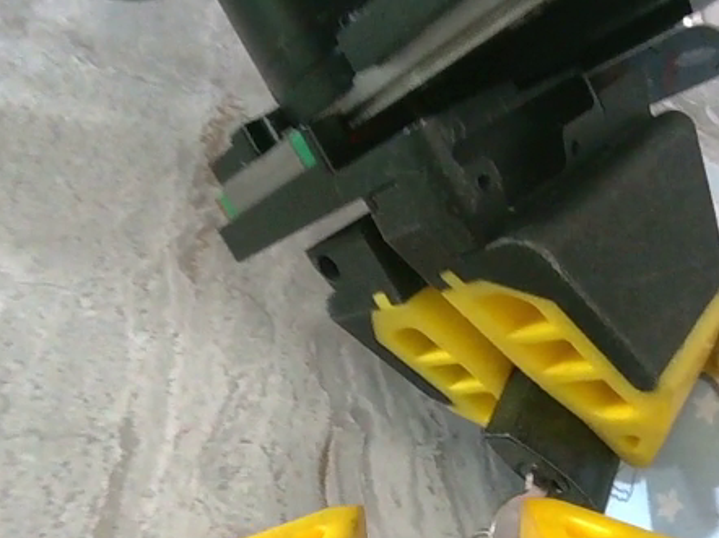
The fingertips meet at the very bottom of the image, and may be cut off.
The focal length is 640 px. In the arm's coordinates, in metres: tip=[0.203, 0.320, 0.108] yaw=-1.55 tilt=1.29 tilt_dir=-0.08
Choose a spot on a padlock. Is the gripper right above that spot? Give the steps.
Padlock: pixel (552, 460)
Where the gripper would land: below the picture
Error right in the picture ≈ 0.025 m
Error up in the picture ≈ 0.023 m
Picture right, in the arm's axes = (cos(yaw), sin(yaw)) = (cos(-1.55), sin(-1.55)) = (0.021, -1.000)
Picture up, in the arm's axes = (-sin(yaw), cos(yaw)) = (1.000, 0.021)
Move = error right * picture right + error up * picture up = 0.025 * (0.021, -1.000) + 0.023 * (1.000, 0.021) = (0.024, -0.025) m
Goal = tip + move = (0.203, 0.320) + (0.024, -0.025) = (0.227, 0.295) m
Distance to move = sqrt(0.024^2 + (-0.025)^2) = 0.035 m
Lined up (within 0.02 m)? 0.035 >= 0.02, so no
